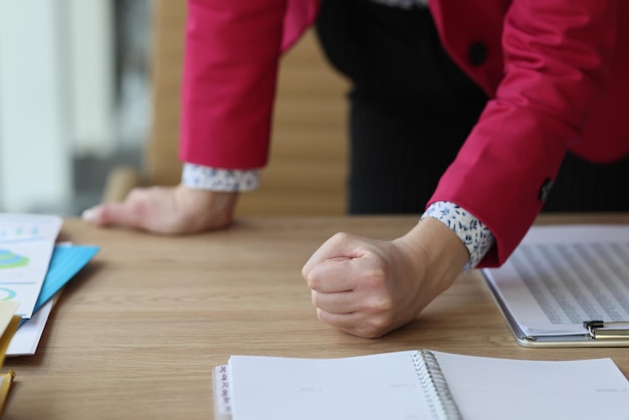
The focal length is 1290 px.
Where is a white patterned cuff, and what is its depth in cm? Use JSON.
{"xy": [219, 178], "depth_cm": 147.5}
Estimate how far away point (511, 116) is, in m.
1.283
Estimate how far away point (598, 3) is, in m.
1.283
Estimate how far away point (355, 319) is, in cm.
119.2
